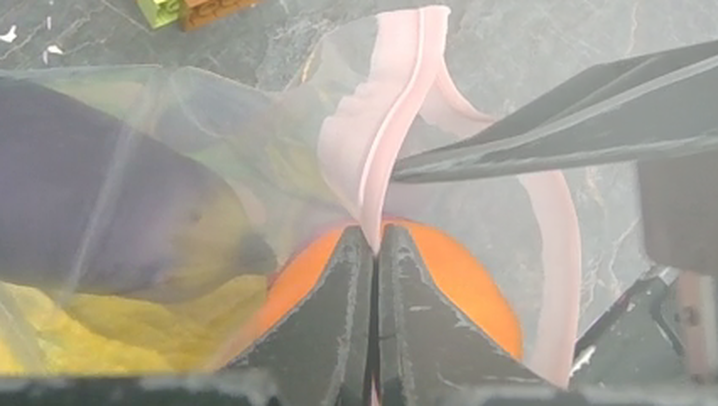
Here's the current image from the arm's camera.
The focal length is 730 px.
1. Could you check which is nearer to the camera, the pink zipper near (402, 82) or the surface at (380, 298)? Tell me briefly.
Should be the surface at (380, 298).
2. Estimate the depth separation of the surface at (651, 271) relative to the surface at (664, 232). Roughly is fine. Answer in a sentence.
That's about 306mm.
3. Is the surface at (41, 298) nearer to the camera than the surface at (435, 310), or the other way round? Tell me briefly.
Closer: the surface at (435, 310)
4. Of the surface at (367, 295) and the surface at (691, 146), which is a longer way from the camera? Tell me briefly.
Looks like the surface at (691, 146).
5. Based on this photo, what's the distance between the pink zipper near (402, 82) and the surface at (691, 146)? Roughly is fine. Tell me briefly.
Around 63mm, point to point.
